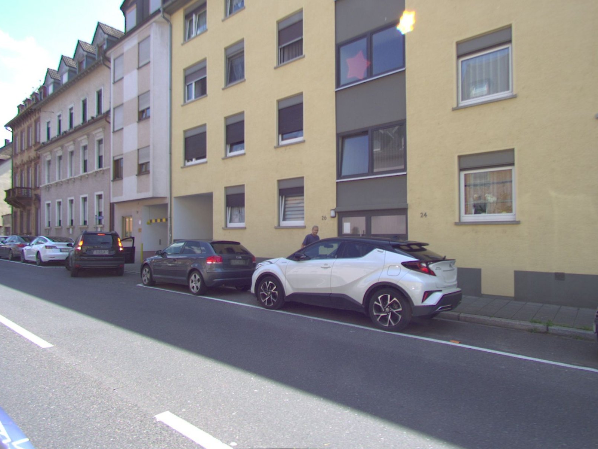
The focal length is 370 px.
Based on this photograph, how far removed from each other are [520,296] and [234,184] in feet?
32.9

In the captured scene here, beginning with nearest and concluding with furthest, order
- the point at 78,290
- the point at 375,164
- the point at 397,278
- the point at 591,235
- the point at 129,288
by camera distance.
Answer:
the point at 397,278 → the point at 591,235 → the point at 78,290 → the point at 129,288 → the point at 375,164

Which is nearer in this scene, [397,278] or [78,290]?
[397,278]

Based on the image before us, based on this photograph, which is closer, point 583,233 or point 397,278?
point 397,278

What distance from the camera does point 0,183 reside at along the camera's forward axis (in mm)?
42987

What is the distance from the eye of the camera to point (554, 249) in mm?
8045

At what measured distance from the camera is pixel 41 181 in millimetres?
29749

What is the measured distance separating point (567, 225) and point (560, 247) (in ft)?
1.53

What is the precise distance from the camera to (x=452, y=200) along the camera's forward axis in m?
9.32

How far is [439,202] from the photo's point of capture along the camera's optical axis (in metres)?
9.52

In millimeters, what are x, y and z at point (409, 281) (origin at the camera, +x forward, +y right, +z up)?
(5835, 1709, -856)

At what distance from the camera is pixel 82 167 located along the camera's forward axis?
961 inches

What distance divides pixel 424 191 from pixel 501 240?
2.11 metres

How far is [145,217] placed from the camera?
1921 centimetres

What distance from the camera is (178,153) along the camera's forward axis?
668 inches

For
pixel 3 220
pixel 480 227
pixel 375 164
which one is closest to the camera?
pixel 480 227

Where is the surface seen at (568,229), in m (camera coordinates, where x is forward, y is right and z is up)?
(7.89, 5.54, -0.11)

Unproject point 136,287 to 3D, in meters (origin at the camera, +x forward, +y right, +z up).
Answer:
(10.85, -4.80, -1.81)

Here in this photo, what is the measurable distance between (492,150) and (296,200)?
20.7 feet

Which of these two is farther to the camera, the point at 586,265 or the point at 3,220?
the point at 3,220

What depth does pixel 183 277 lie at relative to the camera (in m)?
9.70

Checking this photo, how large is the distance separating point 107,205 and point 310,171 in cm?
1517

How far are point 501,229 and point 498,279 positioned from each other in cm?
113
